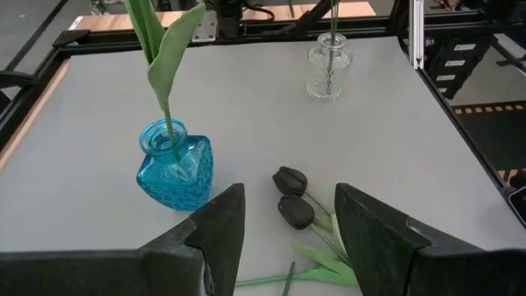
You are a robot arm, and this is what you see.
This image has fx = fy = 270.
sideways alignment to the stem at pixel (x=324, y=208): Right: 7 cm
camera range to the blue vase: 27 cm
L/R of the long leaf at pixel (x=163, y=67) w.r.t. gripper: Left
left or right from the jaws to the blue vase: Left
the stem at pixel (x=324, y=208) forward distance from tips along the gripper's axis: 20 cm
